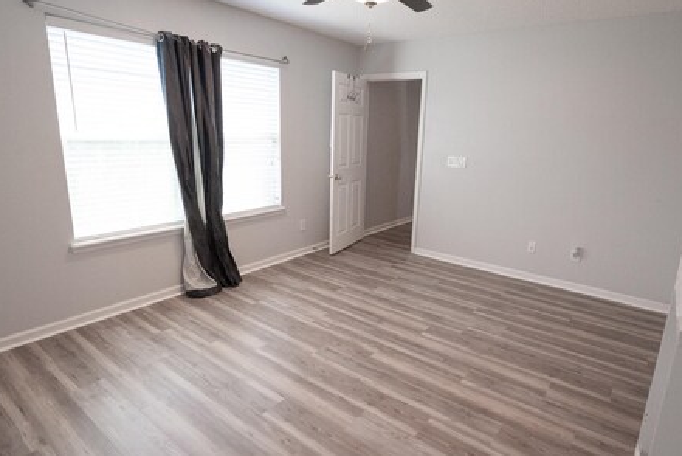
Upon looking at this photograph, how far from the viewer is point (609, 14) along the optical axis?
295 cm

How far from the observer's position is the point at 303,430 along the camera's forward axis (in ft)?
6.09

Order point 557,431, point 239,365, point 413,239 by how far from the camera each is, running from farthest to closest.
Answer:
point 413,239 → point 239,365 → point 557,431

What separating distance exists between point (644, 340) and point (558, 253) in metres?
1.08

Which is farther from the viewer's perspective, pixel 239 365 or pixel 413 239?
pixel 413 239

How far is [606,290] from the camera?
11.0ft

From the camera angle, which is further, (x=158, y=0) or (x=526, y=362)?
(x=158, y=0)

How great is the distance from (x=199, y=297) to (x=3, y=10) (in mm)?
2206

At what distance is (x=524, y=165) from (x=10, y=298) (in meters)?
4.17

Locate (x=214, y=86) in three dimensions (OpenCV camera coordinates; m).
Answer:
(-1.02, -1.16, 3.19)

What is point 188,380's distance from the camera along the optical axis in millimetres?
2233

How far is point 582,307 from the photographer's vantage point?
126 inches

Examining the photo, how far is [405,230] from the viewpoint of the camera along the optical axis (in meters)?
5.74

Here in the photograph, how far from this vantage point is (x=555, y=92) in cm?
337

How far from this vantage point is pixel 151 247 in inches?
124

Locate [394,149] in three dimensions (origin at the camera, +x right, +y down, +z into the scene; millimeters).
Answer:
(840, -1188, 5731)

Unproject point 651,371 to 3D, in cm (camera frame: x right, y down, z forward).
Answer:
(200, 92, 232)

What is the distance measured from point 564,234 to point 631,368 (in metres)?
1.46

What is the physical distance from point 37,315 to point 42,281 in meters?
0.23

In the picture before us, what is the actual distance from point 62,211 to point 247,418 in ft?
6.17

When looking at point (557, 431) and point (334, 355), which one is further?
point (334, 355)

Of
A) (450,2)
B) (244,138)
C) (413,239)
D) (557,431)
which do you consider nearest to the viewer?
(557,431)

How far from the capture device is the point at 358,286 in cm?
359
